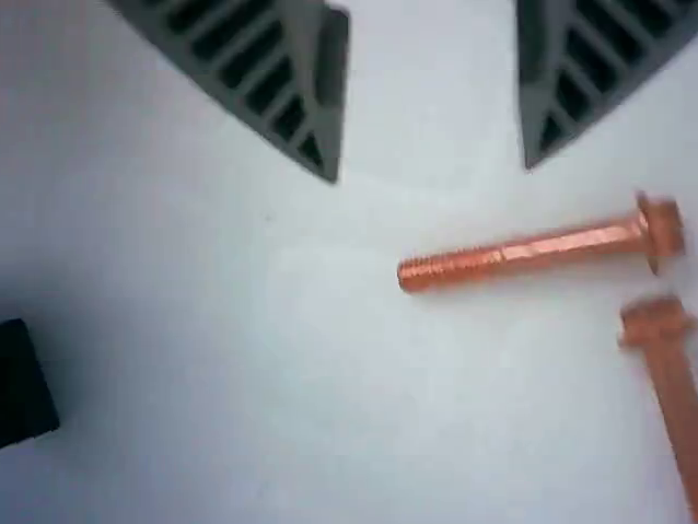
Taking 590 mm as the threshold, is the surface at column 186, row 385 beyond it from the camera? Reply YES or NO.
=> NO
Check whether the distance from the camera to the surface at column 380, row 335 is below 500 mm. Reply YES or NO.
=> YES
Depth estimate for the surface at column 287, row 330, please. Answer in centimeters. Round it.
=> About 27 cm
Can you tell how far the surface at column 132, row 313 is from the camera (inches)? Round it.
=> About 10 in
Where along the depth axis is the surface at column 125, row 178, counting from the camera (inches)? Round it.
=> About 10 in
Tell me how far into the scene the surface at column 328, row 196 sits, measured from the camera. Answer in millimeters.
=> About 270 mm
